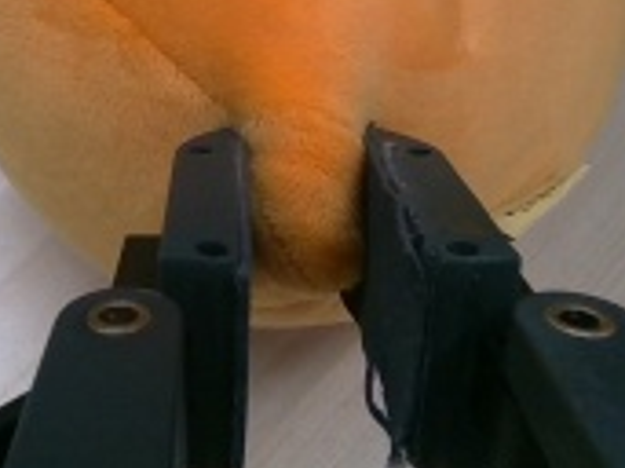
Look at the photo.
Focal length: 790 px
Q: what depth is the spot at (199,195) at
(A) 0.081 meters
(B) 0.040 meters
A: A
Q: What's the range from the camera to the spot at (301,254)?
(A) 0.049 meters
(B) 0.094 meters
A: B
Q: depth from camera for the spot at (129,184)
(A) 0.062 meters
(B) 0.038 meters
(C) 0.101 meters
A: C
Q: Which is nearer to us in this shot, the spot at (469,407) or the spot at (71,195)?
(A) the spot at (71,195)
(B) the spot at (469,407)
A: B
